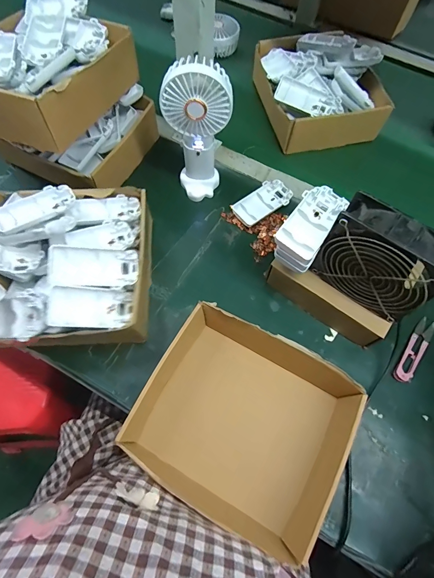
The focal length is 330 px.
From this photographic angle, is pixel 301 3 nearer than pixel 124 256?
No

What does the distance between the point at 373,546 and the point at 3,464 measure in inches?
41.49

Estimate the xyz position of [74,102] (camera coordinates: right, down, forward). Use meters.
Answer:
(-0.185, -0.242, 0.424)

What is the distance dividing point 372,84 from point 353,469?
24.13 inches

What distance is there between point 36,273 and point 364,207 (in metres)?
0.383

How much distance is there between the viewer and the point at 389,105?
0.539 meters

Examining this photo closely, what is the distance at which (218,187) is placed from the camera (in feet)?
1.749

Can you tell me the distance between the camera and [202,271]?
47.6 cm

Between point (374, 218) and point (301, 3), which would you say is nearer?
point (374, 218)

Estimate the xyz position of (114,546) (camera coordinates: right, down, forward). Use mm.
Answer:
(-74, 186, 235)

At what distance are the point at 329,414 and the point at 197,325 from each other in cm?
19.8

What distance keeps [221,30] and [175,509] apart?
0.792m

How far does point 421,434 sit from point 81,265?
0.458 meters

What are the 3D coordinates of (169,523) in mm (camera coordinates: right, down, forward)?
(-39, 192, 267)

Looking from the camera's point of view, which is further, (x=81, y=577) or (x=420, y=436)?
(x=420, y=436)

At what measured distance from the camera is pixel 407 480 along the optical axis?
1.238 feet

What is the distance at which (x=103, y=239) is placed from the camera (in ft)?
1.369

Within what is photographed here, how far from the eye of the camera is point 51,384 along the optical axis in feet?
2.205

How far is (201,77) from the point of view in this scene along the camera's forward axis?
14.47 inches

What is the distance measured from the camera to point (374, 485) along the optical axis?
1.236 feet

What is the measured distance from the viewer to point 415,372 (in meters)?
0.425

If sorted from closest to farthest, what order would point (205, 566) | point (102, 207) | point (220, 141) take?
point (205, 566), point (102, 207), point (220, 141)

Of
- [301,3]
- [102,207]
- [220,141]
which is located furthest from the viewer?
[301,3]
